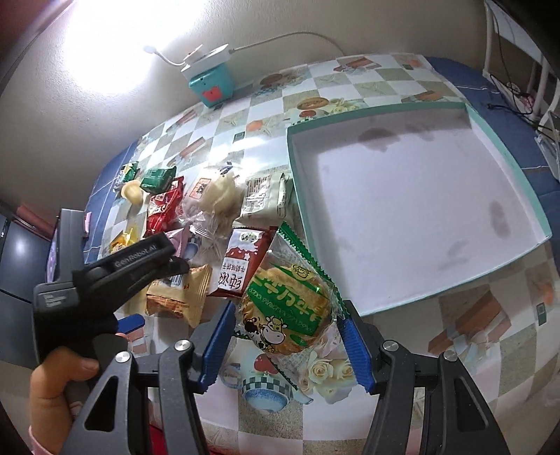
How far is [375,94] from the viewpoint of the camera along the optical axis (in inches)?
10.50

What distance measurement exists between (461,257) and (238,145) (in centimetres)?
33.3

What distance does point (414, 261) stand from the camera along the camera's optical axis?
0.567 ft

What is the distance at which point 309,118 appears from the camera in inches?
11.17

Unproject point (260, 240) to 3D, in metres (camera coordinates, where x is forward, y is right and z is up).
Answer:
(0.205, -0.022, 0.006)

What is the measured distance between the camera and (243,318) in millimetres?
109

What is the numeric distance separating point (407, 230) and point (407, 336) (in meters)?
0.100

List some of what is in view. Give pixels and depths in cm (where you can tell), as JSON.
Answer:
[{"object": "tray", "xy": [504, 151]}, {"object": "red-white milk biscuit pack", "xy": [242, 263], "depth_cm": 20.1}, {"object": "pale beige pack", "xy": [264, 198], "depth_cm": 22.7}, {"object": "teal gadget", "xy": [212, 82], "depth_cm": 34.2}]

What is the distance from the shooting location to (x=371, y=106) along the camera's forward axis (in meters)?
0.258

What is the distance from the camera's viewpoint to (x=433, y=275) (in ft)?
0.533

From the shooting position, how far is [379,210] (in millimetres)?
200

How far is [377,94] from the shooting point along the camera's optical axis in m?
0.266

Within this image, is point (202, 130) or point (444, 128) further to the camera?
point (202, 130)

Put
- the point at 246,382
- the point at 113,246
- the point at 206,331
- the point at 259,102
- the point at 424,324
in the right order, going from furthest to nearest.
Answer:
1. the point at 259,102
2. the point at 113,246
3. the point at 246,382
4. the point at 424,324
5. the point at 206,331

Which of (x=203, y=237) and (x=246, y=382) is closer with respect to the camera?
(x=246, y=382)

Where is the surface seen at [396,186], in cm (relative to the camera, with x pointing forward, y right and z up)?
(20.3, 12.1, 6.5)

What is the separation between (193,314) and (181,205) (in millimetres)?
133

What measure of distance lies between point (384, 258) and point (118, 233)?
45.6 cm
